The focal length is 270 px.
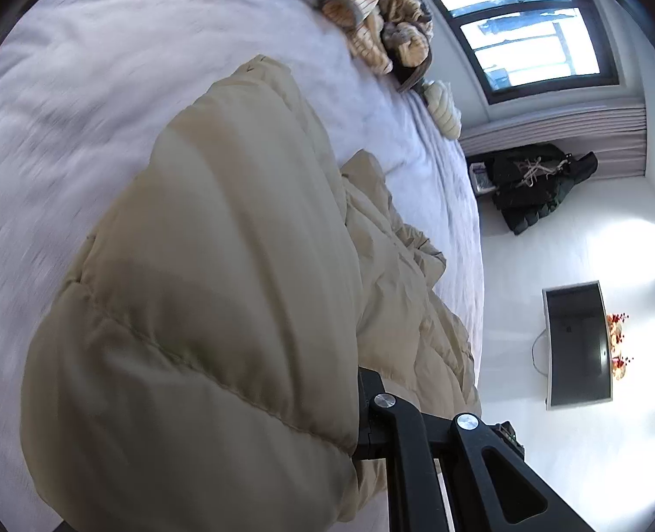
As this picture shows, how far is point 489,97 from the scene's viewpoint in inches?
54.77

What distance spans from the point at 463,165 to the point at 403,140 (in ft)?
3.07

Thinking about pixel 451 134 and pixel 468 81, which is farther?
pixel 468 81

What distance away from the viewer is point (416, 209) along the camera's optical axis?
512 mm

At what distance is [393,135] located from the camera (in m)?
0.52

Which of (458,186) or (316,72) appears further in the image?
(458,186)

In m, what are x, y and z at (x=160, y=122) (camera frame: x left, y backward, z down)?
(0.136, -0.166, -0.120)

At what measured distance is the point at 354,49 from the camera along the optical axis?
510 millimetres

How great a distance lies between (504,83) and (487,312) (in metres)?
1.69

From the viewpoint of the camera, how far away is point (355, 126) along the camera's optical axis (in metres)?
0.40

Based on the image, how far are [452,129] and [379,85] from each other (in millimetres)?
600

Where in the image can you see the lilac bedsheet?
[83,112]

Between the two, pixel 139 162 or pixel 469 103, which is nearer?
pixel 139 162

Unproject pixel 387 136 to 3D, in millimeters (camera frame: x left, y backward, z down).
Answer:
(-120, -487, -261)

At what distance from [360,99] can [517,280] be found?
5.507 ft

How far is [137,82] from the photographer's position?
0.480 ft

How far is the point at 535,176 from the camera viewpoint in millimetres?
1450

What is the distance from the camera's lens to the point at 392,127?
0.53 metres
